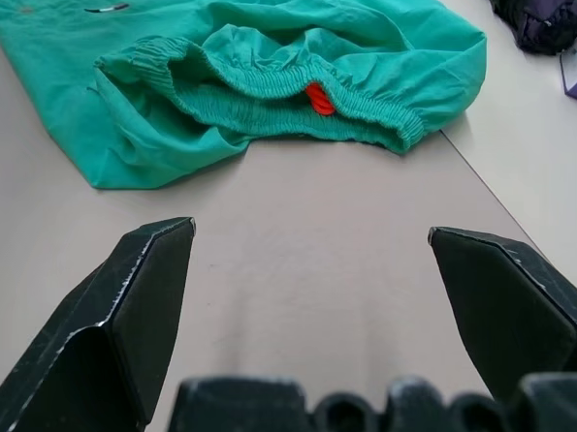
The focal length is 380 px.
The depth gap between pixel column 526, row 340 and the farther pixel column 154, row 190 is 173 millimeters.
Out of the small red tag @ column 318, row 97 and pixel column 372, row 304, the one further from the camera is the small red tag @ column 318, row 97.
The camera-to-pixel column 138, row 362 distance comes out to 64 millimeters.
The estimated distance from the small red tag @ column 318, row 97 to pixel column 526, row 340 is 236 millimeters.
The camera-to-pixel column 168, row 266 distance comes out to 80 millimeters.
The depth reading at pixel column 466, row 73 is 294 millimeters.
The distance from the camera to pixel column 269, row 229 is 242 millimeters.
